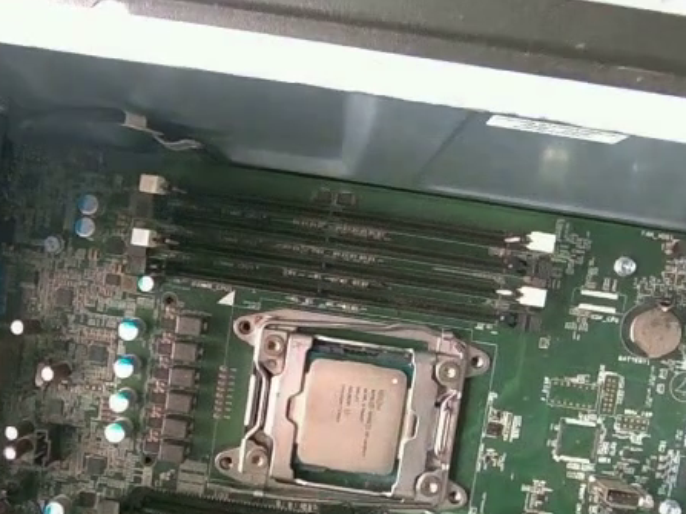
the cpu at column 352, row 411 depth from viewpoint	239 millimeters
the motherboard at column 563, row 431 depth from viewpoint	249 millimeters
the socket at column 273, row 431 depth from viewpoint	239 millimeters
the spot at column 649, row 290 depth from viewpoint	252 millimeters
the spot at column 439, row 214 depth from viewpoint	249 millimeters
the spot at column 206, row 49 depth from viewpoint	97 millimeters
